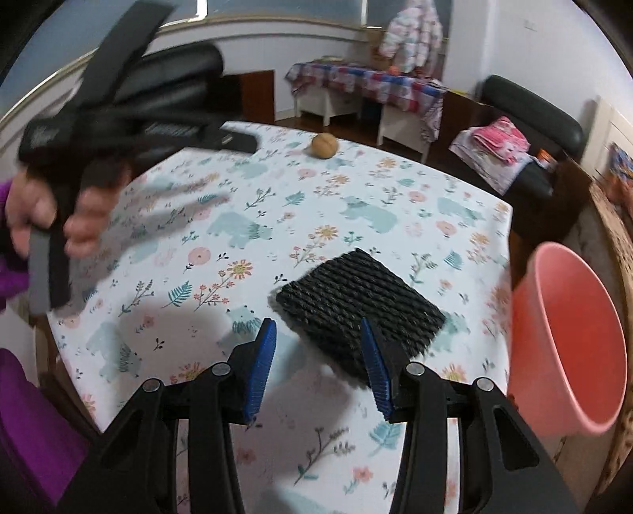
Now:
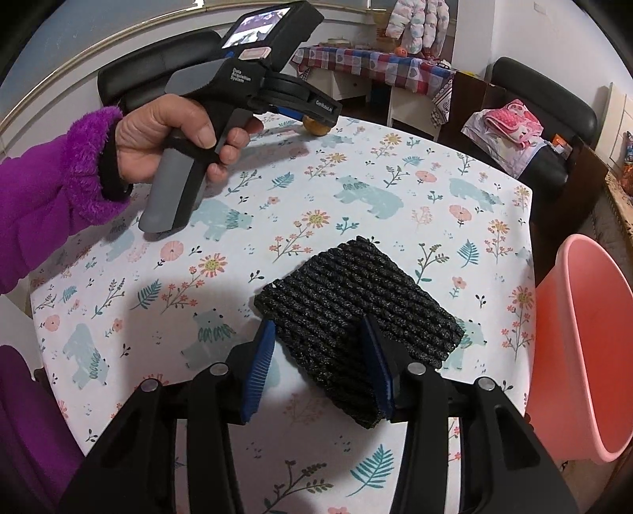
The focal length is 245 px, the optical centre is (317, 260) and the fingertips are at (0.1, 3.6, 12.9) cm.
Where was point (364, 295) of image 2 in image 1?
[365, 293]
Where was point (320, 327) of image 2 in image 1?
[331, 317]
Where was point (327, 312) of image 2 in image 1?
[335, 307]
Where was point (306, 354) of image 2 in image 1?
[326, 338]
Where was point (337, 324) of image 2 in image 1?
[342, 316]
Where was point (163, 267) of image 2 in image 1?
[192, 270]
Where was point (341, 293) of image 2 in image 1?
[345, 291]
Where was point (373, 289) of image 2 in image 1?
[371, 288]
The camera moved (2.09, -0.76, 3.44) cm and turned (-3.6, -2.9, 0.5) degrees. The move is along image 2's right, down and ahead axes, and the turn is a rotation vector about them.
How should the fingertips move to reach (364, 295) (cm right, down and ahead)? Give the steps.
Match in image 1: (365, 293)
Lens distortion: small
With the camera's turn undone = (365, 293) rotated by (3.6, 2.9, -0.5) degrees = (378, 277)
Parallax in y = 277 − 295 = -18 px
Pixels from centre = 277 − 260 = 17 px
Depth = (focal length × move down − pixels from centre × move ahead) ÷ parallax = (245 × (-0.76) − 17 × 3.44) ÷ (-18) = (-186.2 − 58.48) ÷ (-18) = -244.68 ÷ (-18) = 13.6 cm
Right of the camera = (x − centre x) × depth ÷ focal length = (364 − 317) × 13.6 ÷ 245 = 2.6 cm
Down from the camera = (y − centre y) × depth ÷ focal length = (295 − 260) × 13.6 ÷ 245 = 1.9 cm
From the fingertips = (right, down, depth) − fingertips = (2.6, 1.9, 13.6) − (0.1, 3.6, 12.9) = (2.5, -1.7, 0.7) cm
Would the fingertips close on that exact spot? maybe
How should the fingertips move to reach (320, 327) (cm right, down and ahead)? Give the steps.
Match in image 1: (331, 317)
Lens distortion: small
With the camera's turn undone = (331, 317) rotated by (3.6, 2.9, -0.5) degrees = (344, 301)
Parallax in y = 301 − 327 = -26 px
Pixels from centre = 301 − 260 = 41 px
Depth = (focal length × move down − pixels from centre × move ahead) ÷ parallax = (245 × (-0.76) − 41 × 3.44) ÷ (-26) = (-186.2 − 141.04) ÷ (-26) = -327.24 ÷ (-26) = 12.6 cm
Right of the camera = (x − centre x) × depth ÷ focal length = (320 − 317) × 12.6 ÷ 245 = 0.2 cm
Down from the camera = (y − centre y) × depth ÷ focal length = (327 − 260) × 12.6 ÷ 245 = 3.4 cm
From the fingertips = (right, down, depth) − fingertips = (0.2, 3.4, 12.6) − (0.1, 3.6, 12.9) = (0.1, -0.2, -0.3) cm
Would the fingertips close on that exact spot? yes
